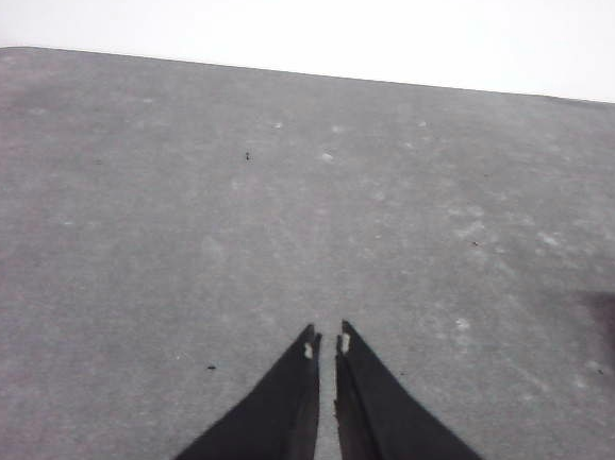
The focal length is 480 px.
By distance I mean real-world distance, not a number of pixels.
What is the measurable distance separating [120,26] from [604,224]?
0.625 meters

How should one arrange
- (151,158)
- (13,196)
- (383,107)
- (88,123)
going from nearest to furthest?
(13,196) → (151,158) → (88,123) → (383,107)

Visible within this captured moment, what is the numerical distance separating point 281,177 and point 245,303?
0.166 m

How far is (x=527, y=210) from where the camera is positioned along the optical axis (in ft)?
1.410

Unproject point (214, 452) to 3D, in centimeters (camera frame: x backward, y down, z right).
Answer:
(-7.3, 3.3, -1.4)

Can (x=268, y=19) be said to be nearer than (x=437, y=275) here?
No

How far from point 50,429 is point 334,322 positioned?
0.495 feet

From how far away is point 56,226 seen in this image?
341mm

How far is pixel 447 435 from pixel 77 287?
0.268 m

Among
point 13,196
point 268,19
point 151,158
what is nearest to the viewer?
point 13,196

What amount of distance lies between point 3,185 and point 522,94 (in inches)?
27.29

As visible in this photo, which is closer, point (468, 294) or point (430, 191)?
point (468, 294)

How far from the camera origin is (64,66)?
615 millimetres

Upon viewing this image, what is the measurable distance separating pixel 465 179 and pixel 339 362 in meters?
0.404

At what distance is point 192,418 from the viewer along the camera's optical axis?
0.754 ft

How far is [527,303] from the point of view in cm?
32.4

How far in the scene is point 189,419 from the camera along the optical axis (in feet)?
0.754

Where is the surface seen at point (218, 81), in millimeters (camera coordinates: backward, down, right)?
(-632, -194, -115)

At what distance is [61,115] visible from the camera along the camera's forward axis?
1.612 ft

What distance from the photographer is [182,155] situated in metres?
0.447

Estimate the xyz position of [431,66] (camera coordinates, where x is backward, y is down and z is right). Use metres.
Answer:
(-0.707, -0.243, 0.183)

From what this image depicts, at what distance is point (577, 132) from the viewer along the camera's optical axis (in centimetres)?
62.2

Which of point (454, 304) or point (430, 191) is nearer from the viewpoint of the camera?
point (454, 304)
